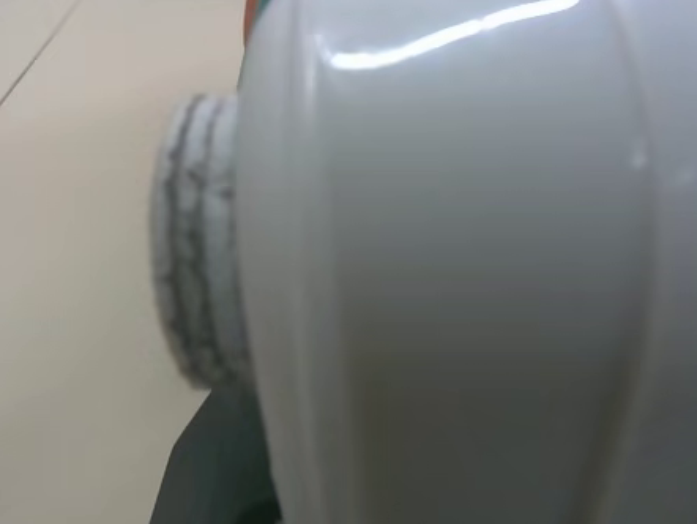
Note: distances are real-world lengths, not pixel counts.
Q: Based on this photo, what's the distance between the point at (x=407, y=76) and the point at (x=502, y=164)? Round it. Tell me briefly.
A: ~0.01 metres
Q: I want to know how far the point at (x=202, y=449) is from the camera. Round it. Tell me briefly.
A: Approximately 0.06 metres.
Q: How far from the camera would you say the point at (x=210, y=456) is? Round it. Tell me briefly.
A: Roughly 0.06 metres from the viewpoint.
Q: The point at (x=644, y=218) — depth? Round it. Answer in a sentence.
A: The point at (x=644, y=218) sits about 0.05 metres away.
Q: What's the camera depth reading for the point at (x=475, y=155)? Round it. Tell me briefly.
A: Approximately 0.05 metres.
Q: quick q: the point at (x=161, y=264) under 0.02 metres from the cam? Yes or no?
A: no
